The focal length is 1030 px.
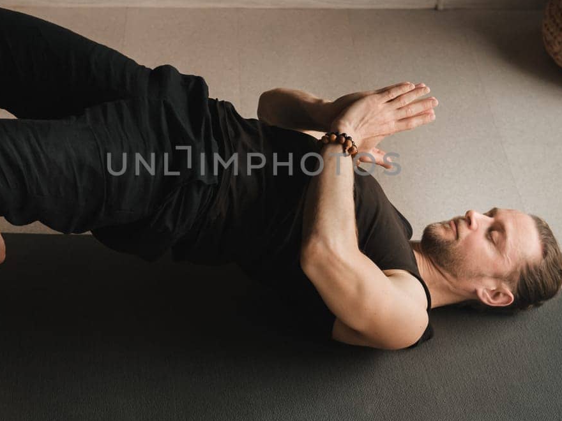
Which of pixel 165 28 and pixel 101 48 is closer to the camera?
pixel 101 48

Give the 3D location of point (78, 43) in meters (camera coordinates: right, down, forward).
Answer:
(-0.43, -0.35, 2.17)

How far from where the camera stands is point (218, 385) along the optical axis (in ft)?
7.29

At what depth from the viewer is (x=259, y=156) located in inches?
84.9

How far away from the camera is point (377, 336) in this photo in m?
2.17

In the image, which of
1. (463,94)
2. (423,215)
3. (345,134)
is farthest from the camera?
(463,94)

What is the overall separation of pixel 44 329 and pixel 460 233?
957mm

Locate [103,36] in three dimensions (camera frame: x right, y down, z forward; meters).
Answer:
(-0.61, -0.60, 3.51)

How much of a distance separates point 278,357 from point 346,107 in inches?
22.6

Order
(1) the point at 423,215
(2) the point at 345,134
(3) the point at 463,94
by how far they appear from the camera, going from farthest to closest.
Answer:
(3) the point at 463,94 > (1) the point at 423,215 > (2) the point at 345,134

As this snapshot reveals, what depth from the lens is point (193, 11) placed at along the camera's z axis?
3.67 meters

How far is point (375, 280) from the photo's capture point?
2.04m

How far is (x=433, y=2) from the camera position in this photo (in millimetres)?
3766

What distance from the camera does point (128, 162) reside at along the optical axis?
1996 millimetres

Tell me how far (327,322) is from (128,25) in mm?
1704

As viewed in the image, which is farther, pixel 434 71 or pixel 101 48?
pixel 434 71

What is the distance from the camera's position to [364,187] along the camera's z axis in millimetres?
2239

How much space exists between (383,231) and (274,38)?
1.50 m

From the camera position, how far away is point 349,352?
91.9 inches

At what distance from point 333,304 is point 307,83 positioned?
1388 millimetres

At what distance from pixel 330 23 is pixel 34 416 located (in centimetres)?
200

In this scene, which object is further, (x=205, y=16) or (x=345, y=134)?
(x=205, y=16)

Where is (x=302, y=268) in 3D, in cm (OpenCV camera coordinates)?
(4, 12, 206)
